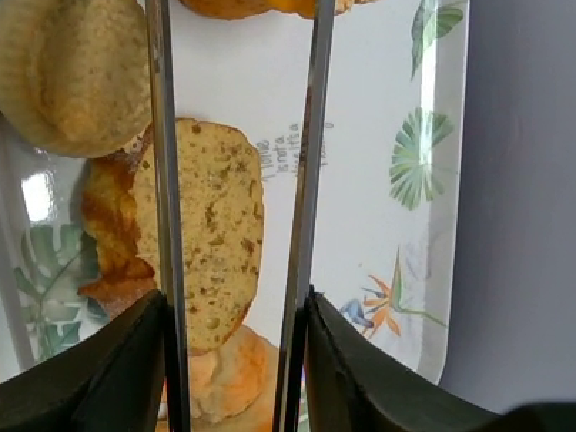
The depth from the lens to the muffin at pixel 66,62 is 0.190m.
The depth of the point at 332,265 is 0.359m.
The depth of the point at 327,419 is 0.098m.
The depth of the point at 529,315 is 0.414m.
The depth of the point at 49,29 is 0.185m.
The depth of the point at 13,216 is 0.225m.
